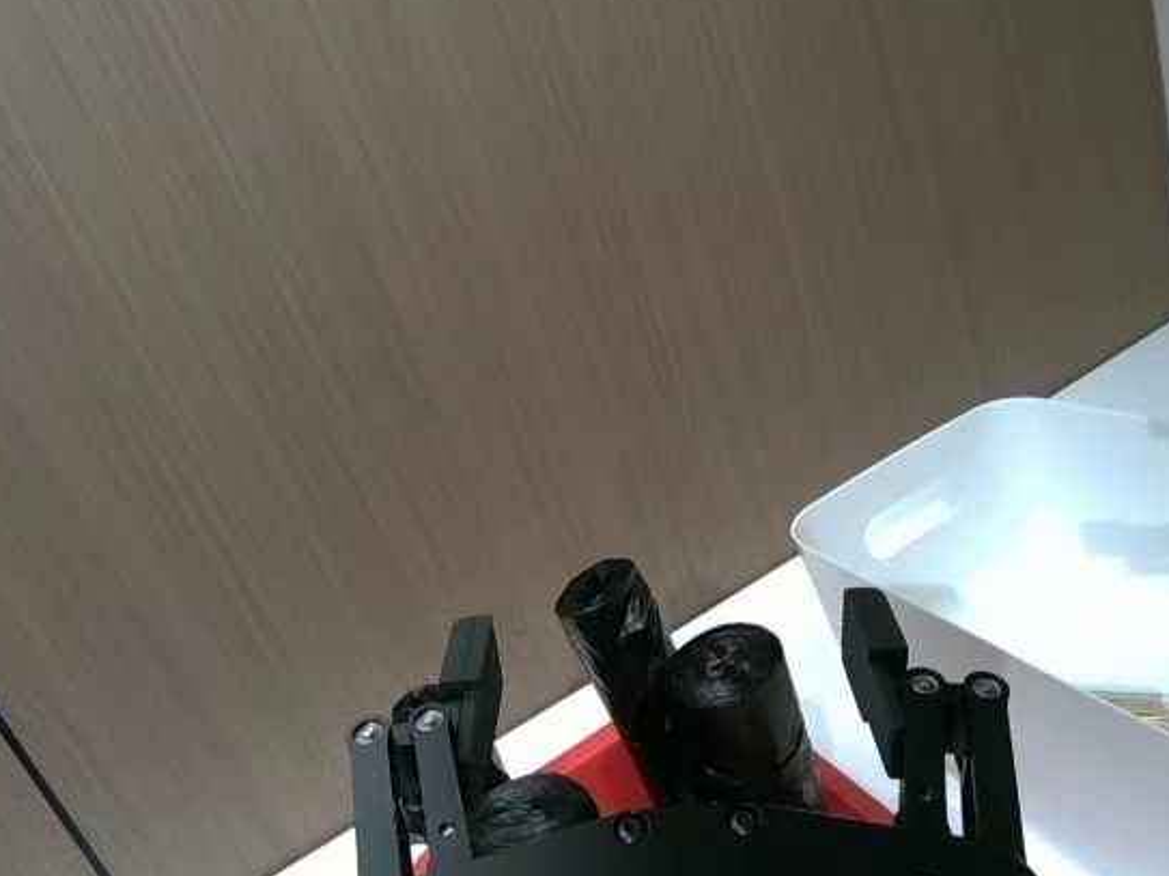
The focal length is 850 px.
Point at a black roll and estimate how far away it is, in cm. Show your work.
Location: (739, 730)
Opposite edges: (672, 740), (800, 712)
Size in the image = √((800 - 672)² + (740 - 712)²) = 131 px
Physical size ≈ 4.8 cm
Depth = focal length · physical size / size in the image = 850 · 4.8 / 131 = 31.1 cm
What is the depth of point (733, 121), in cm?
59.6
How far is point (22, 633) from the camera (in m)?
0.44
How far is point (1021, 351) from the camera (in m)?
0.75
